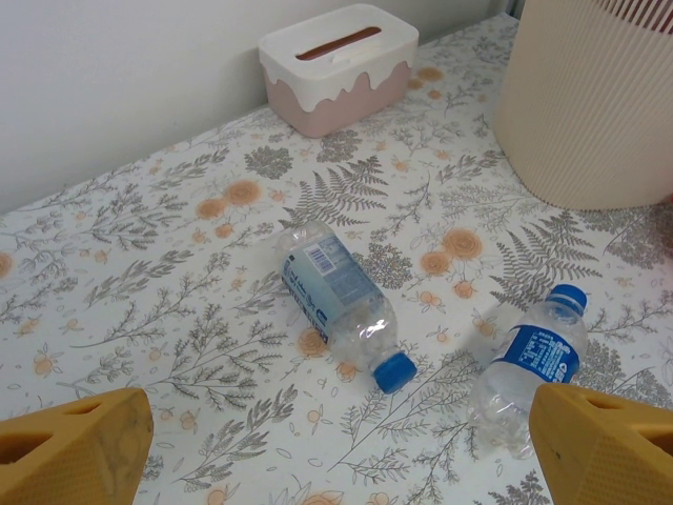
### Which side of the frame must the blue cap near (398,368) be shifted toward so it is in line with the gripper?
Left.

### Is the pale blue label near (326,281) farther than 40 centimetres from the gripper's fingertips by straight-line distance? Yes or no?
No.

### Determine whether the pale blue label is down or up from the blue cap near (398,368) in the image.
Up.

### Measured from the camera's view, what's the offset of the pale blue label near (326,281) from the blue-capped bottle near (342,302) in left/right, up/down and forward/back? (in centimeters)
Left by 1.3 centimetres / up by 1.6 centimetres / forward by 1.1 centimetres.

